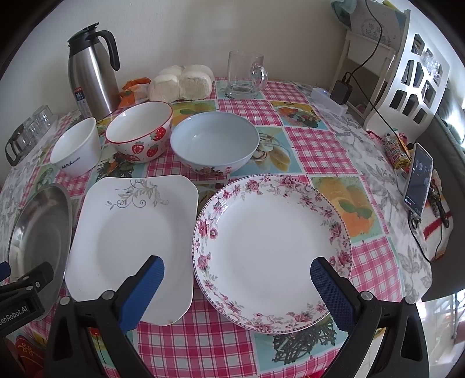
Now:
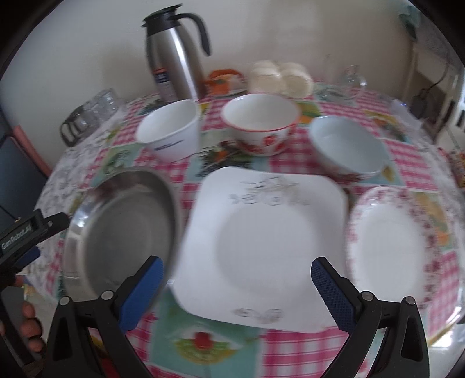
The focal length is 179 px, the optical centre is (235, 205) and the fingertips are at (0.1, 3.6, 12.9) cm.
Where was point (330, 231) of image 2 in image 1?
[182, 227]
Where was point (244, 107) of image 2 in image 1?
[125, 120]
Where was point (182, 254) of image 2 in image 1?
[71, 258]
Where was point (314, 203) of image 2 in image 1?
[171, 201]
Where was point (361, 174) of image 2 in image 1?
[214, 167]
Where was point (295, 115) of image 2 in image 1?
[166, 120]
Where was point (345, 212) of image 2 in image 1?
[198, 207]
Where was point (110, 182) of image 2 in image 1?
[35, 199]
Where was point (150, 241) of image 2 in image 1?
[60, 249]
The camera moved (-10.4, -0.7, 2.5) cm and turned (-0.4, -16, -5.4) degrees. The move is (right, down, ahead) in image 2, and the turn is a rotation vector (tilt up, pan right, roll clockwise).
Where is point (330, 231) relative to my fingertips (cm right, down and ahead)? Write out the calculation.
Same point in image 1: (182, 227)
Lens distortion: too large to triangulate
Estimated depth ≈ 16.8 cm
Right of the camera ≈ 10.0 cm
Down from the camera ≈ 2.7 cm
Offset = (right, down, depth) - fingertips = (10.0, 2.7, 16.8) - (0.1, 3.6, 12.9) = (9.9, -0.9, 3.9) cm
Is that point where the fingertips would close? no
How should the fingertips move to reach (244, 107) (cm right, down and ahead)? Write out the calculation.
Same point in image 1: (125, 120)
Lens distortion: too large to triangulate
Estimated depth ≈ 25.6 cm
Right of the camera ≈ 1.4 cm
Down from the camera ≈ -15.6 cm
Offset = (right, down, depth) - fingertips = (1.4, -15.6, 25.6) - (0.1, 3.6, 12.9) = (1.3, -19.2, 12.7) cm
Is that point where the fingertips would close? no
